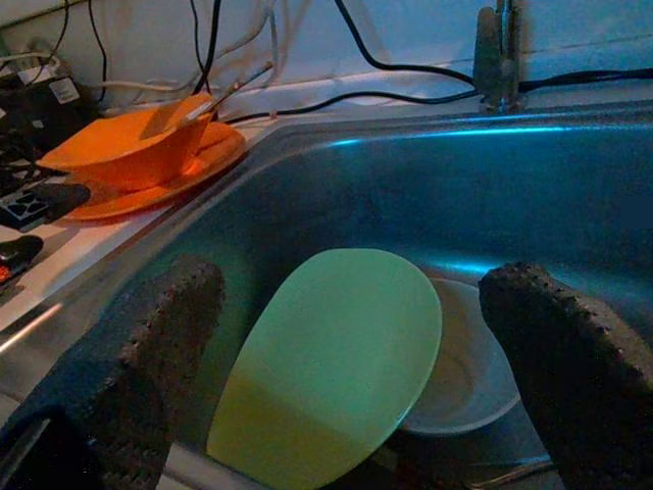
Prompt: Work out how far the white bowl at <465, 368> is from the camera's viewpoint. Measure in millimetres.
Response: Roughly 328 millimetres

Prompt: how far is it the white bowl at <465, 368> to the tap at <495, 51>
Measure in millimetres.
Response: Roughly 266 millimetres

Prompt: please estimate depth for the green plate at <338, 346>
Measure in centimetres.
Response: Roughly 32.9 centimetres

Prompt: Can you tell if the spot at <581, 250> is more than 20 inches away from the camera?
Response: No

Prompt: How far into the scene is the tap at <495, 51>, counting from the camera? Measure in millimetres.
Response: Roughly 349 millimetres

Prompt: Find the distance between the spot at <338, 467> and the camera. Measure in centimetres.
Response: Roughly 25.3 centimetres

